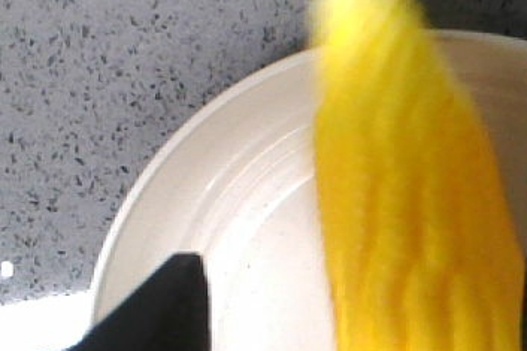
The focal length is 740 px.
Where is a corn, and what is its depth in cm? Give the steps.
Pixel: (423, 256)
Edges: (324, 246), (508, 211)
Apparent size = sqrt((508 - 324)**2 + (246 - 211)**2) = 187 px
True size ~ 4.1 cm
Distance from the camera = focal length * true size / apparent size = 740 * 4.1 / 187 = 16.2 cm
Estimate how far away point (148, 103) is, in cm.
22.9
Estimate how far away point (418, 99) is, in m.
0.16
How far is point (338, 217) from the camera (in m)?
0.16
